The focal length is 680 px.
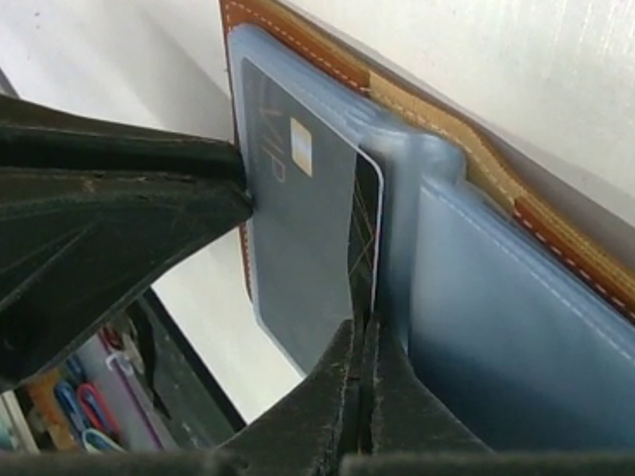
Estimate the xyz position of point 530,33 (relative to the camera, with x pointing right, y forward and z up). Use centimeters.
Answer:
(3.1, 9.4, 2.9)

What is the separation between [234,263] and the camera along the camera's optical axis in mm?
241

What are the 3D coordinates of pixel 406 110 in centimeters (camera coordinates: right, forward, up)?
(1.6, 11.8, 2.2)

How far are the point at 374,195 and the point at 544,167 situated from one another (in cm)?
3.2

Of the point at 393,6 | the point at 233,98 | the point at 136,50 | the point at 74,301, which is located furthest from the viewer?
the point at 136,50

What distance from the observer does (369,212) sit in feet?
0.41

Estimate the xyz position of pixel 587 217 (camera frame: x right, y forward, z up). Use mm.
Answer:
(40, 97, 3)

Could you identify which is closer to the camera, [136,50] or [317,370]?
[317,370]

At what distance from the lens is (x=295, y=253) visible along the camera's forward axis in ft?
0.54

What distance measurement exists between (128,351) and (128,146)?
1.048ft

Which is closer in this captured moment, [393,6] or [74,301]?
[393,6]

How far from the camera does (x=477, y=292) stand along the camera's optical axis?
107mm

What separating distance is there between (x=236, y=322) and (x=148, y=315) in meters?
0.16

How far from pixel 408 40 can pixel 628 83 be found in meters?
0.04

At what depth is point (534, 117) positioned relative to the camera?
0.10 meters

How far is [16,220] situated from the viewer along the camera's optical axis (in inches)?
6.34

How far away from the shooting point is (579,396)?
0.303 ft

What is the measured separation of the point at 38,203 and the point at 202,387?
23.2 cm

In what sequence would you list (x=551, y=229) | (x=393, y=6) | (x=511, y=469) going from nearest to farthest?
1. (x=511, y=469)
2. (x=551, y=229)
3. (x=393, y=6)

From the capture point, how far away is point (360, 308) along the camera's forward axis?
0.455 ft

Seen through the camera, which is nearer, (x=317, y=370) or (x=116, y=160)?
(x=317, y=370)

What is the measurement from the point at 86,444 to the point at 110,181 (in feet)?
2.24

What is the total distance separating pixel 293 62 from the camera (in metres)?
0.14
